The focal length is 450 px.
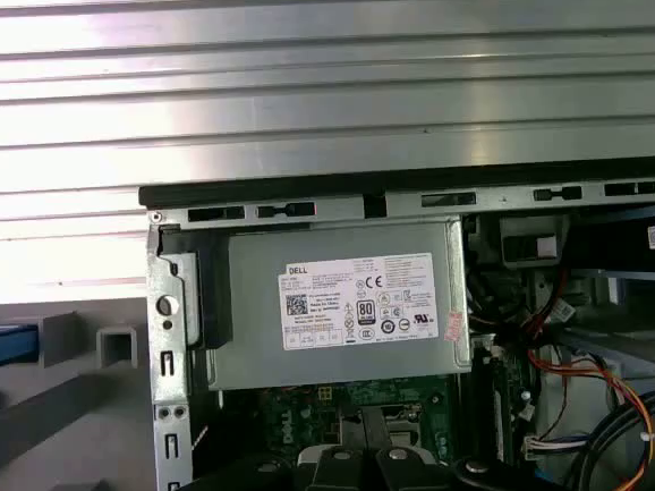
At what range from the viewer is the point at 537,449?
33.1 cm

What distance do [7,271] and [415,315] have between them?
0.354 m

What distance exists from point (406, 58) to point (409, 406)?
0.966ft

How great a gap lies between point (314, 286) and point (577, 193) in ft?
0.449

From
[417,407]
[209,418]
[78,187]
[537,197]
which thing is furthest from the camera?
[78,187]

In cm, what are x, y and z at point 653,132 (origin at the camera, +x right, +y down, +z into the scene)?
(28.9, -10.0, 38.8)

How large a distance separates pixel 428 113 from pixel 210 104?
18.9 cm

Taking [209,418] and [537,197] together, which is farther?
[209,418]

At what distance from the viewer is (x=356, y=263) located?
0.223 meters

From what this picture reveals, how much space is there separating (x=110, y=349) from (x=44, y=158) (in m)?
0.178

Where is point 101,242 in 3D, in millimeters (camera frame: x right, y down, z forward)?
(-192, -3, 383)

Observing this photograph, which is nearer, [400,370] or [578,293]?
[400,370]

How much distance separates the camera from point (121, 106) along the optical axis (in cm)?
38.6

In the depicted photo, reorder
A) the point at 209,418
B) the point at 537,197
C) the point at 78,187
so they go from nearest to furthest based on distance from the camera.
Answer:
the point at 537,197 → the point at 209,418 → the point at 78,187

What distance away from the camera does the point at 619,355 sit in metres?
0.274

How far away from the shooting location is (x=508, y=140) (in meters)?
0.387

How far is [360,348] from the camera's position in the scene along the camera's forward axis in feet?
0.729

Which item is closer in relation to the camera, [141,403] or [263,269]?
[263,269]

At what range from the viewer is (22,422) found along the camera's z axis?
282 mm

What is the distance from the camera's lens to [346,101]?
1.271ft

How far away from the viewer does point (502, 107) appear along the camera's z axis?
0.388 m

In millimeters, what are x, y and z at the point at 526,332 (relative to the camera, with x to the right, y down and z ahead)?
(147, 64, 326)

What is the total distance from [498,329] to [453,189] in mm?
183
